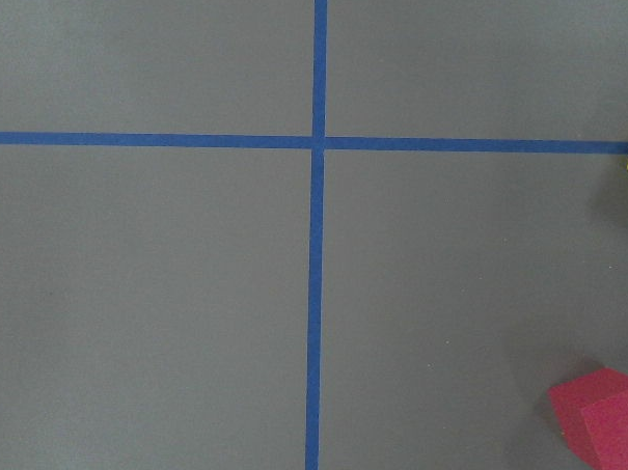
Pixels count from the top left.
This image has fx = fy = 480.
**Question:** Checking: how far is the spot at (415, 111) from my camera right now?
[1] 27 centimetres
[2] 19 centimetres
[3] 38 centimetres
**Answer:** 3

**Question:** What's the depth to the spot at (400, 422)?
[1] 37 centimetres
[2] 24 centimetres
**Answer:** 1

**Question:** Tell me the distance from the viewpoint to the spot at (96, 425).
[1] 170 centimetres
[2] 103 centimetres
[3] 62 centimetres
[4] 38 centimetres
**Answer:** 4

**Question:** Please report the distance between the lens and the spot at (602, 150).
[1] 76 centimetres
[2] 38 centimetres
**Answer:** 2

